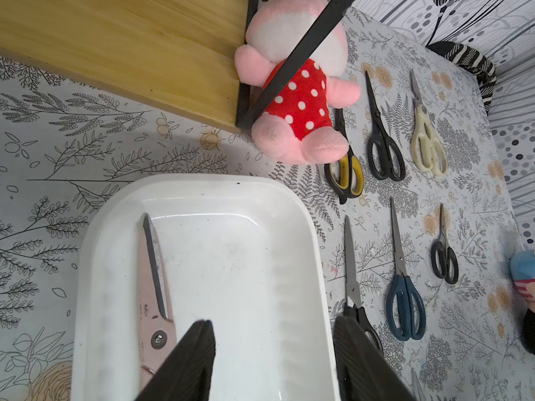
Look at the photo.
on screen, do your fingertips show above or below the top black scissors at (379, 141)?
below

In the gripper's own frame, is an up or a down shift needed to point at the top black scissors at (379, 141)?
down

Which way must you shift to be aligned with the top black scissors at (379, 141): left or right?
right

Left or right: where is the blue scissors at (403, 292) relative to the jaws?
right

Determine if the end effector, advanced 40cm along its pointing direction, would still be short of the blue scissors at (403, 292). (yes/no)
no

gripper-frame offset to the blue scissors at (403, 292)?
right 17.0cm; down 18.6cm; forward 18.1cm

